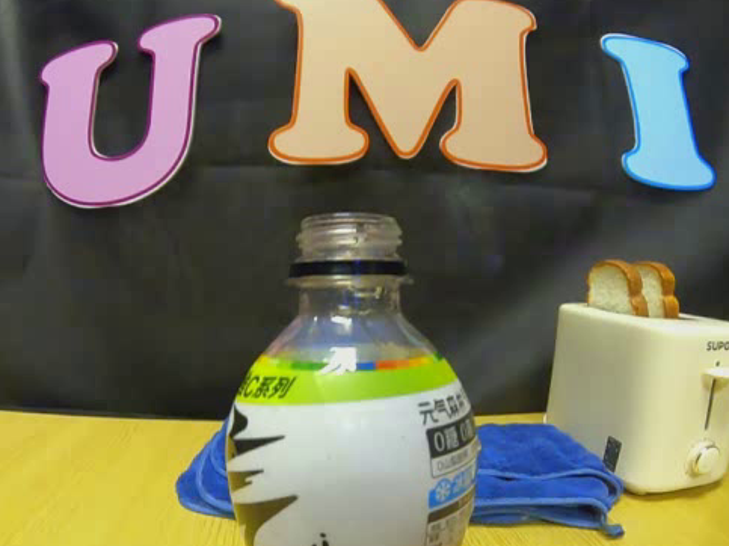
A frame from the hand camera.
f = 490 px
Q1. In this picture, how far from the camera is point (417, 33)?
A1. ~57.2 cm

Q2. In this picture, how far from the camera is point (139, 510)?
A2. ~27.7 cm

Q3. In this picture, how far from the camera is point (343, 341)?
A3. ~9.7 cm

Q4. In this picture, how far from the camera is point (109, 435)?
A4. ~42.5 cm

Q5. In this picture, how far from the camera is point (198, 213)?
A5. ~55.5 cm

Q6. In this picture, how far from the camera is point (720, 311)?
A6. ~55.9 cm

